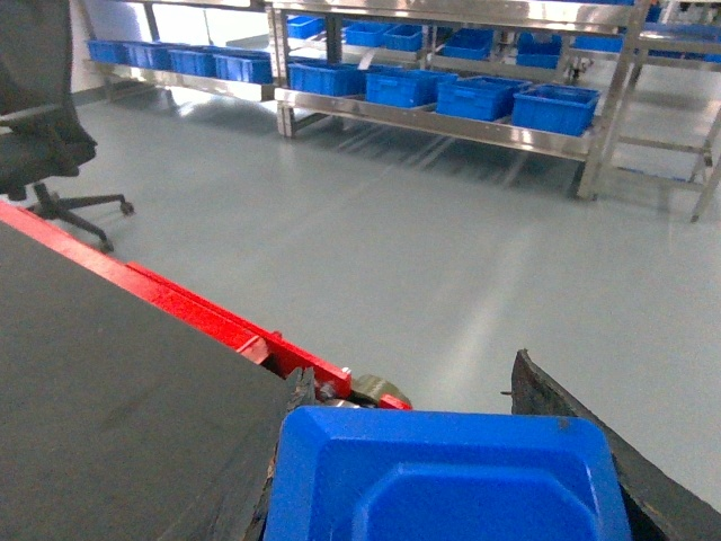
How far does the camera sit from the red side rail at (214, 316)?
About 472 millimeters.
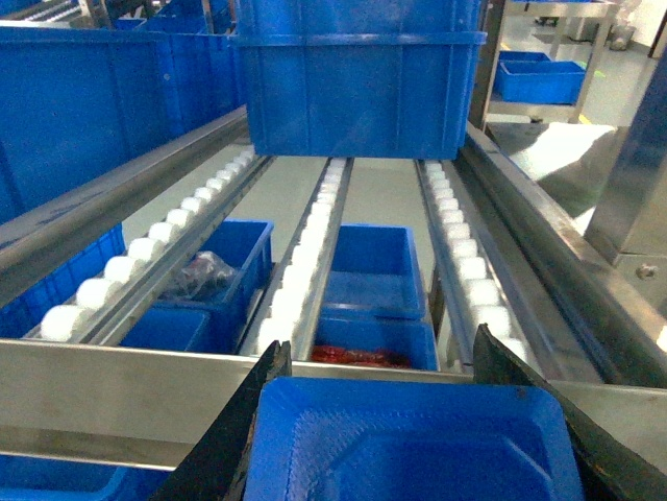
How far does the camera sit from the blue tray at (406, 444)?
About 60 millimeters.
